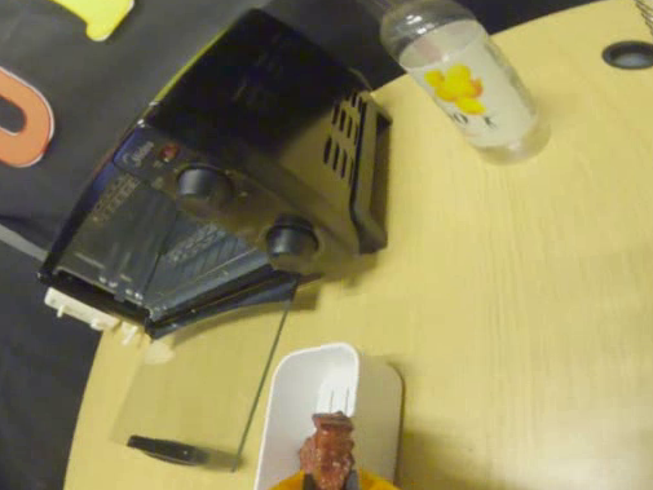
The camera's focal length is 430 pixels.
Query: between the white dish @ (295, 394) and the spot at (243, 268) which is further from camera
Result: the spot at (243, 268)
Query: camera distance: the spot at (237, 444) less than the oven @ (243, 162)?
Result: no
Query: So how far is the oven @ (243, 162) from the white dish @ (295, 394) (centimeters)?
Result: 16.7cm
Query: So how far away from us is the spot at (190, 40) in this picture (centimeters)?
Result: 52.0cm
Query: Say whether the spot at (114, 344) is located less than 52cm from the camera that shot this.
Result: no
